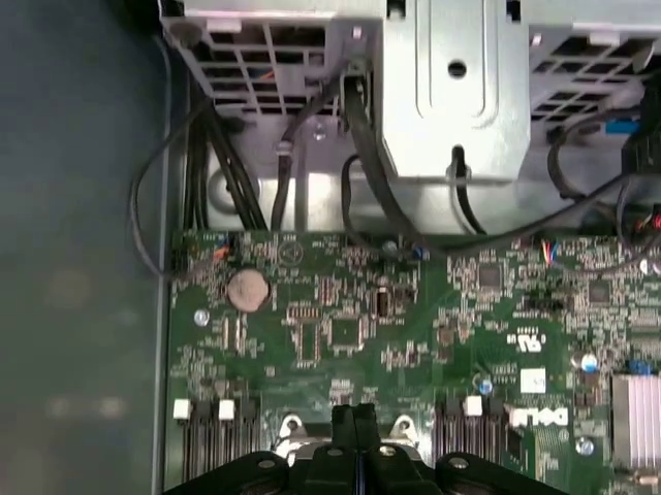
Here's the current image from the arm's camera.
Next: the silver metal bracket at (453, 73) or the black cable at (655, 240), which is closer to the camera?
Pretty sure it's the silver metal bracket.
